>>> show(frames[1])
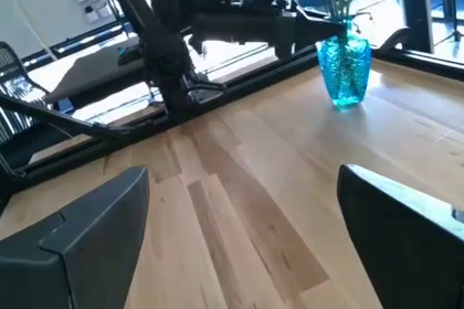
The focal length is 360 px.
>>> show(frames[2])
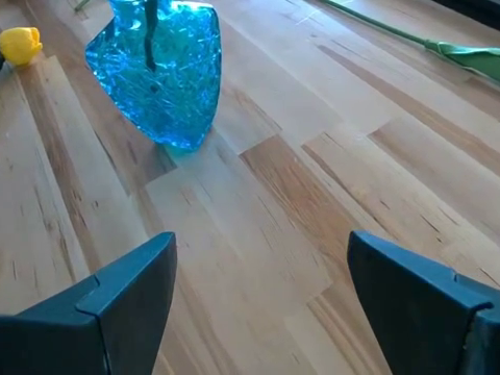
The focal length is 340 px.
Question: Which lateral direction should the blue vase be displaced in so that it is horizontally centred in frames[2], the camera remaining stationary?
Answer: right

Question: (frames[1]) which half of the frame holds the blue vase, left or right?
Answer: right

